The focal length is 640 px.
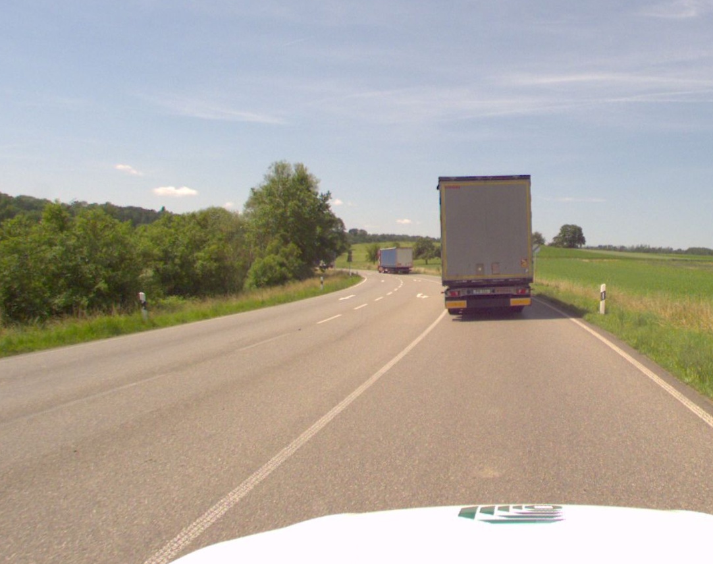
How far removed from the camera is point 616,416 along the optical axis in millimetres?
6070

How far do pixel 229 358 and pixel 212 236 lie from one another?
34699mm

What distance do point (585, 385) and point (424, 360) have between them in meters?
3.27

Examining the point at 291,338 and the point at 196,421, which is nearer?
the point at 196,421

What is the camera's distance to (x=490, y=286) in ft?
66.3

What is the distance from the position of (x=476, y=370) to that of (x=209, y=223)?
38.8 meters

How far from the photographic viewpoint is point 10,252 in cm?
2586

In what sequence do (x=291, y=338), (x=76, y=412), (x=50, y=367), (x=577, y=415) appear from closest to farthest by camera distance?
1. (x=577, y=415)
2. (x=76, y=412)
3. (x=50, y=367)
4. (x=291, y=338)

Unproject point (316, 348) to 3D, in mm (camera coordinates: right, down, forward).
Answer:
(-626, 1262, 13006)

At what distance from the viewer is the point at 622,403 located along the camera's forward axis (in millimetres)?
6565

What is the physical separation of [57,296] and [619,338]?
23524mm

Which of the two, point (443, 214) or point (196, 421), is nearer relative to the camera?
point (196, 421)

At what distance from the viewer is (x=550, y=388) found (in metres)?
7.71

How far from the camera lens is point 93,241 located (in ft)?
96.6

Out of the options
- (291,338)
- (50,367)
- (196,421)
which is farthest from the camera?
(291,338)

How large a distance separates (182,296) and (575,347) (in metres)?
32.6

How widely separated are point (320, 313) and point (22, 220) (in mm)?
14033

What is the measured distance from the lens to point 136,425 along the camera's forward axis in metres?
6.95

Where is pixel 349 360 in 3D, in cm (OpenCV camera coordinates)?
(-1, 128, 1096)

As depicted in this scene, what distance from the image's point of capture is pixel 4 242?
1026 inches

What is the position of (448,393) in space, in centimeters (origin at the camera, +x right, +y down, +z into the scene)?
(118, 135, 786)

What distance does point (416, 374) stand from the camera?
30.4ft

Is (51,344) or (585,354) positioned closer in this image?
(585,354)
